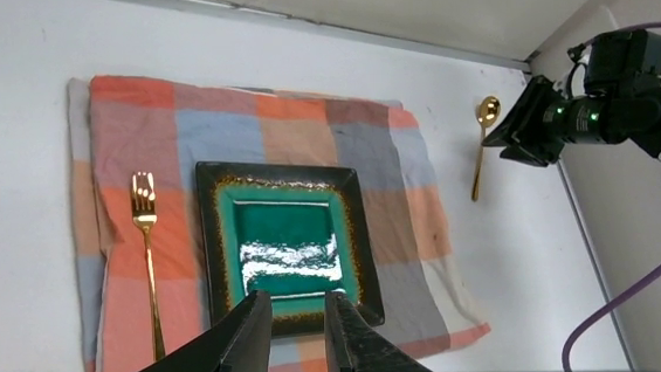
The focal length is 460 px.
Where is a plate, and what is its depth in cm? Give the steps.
Pixel: (284, 227)
Edges: (280, 164), (299, 333)
Size in pixels = √((299 - 280)² + (333 - 164)²) = 170 px
True size ≈ 20.6 cm
Depth = focal length · true size / size in pixels = 460 · 20.6 / 170 = 55.7 cm
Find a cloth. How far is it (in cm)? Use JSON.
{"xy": [131, 124], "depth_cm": 50.5}
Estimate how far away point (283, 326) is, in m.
0.503
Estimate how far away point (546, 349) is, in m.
0.665
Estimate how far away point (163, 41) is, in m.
0.575
